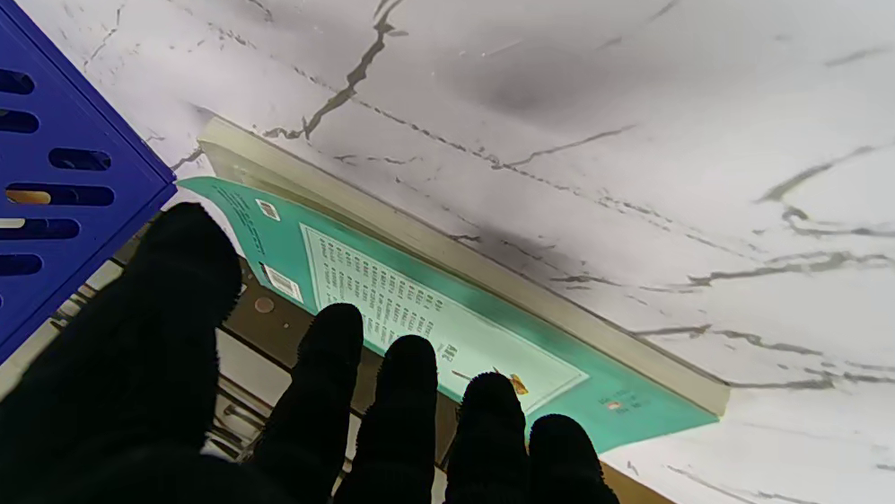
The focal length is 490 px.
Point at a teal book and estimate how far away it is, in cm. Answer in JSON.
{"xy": [320, 260], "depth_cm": 22.3}
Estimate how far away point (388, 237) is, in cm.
18.3
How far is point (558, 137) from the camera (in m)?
0.116
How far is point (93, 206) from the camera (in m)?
0.249
